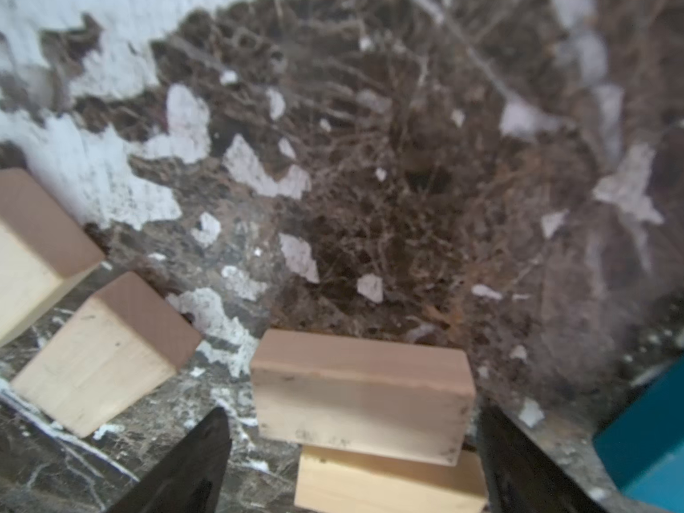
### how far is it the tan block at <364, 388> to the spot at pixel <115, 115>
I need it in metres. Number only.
0.089

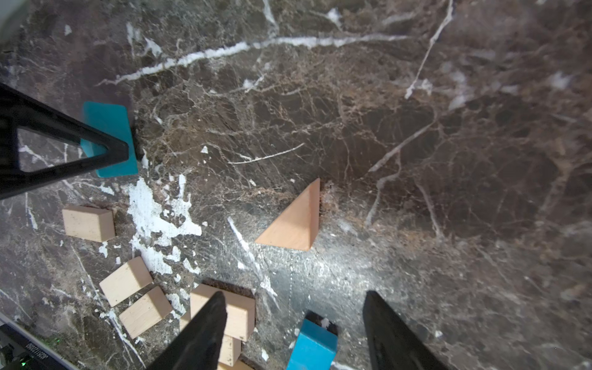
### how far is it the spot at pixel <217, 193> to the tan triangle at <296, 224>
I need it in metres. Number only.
0.087

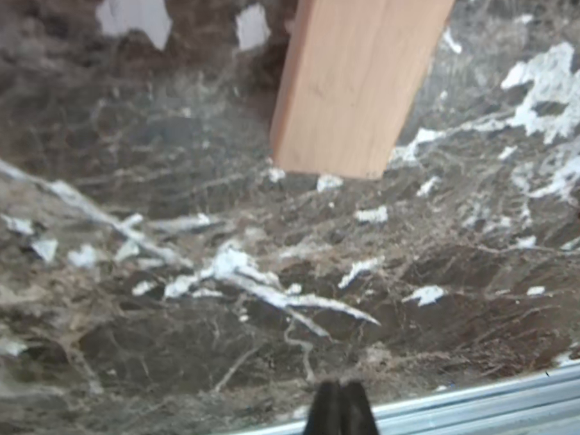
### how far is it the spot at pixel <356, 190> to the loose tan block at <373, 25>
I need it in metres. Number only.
0.057

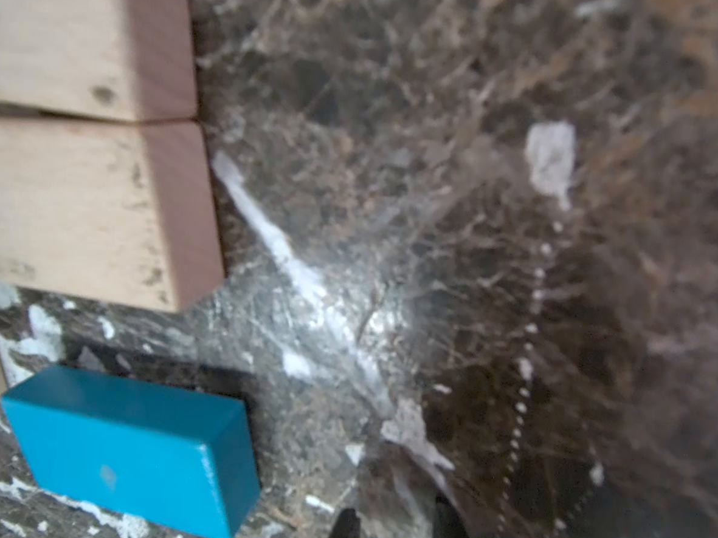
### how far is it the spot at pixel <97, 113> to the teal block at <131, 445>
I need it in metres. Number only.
0.066

